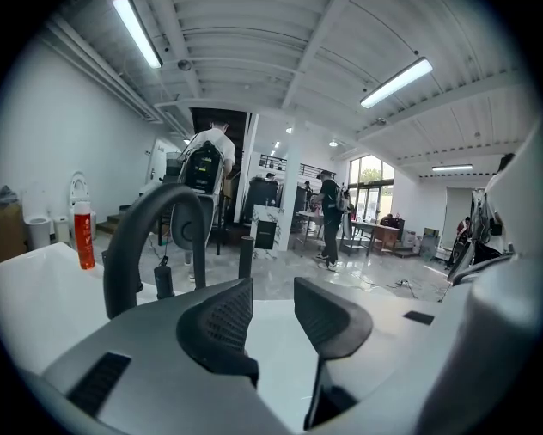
Prompt: Quick one: pixel x=294, y=126 or pixel x=391, y=162, which is farther out from the camera?
Response: Pixel x=391, y=162

Prompt: So how far away from us is pixel x=197, y=103 in this picture?
Response: 9.6 ft

Prompt: Work out how far pixel x=186, y=266 is from the camera's viewpoint.
Response: 7.0 ft

Prompt: For the log: distance between pixel x=294, y=126 and pixel x=355, y=125?
Response: 7.7 ft

